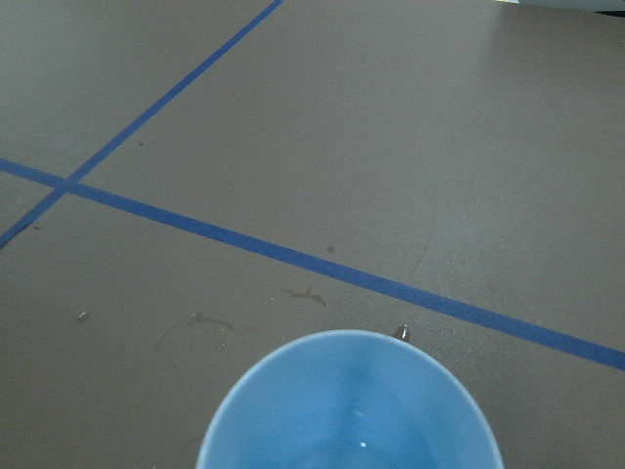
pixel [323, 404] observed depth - 17 cm.
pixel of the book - Can't see any book.
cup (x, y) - [348, 410]
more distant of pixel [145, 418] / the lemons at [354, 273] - No lemons in view.
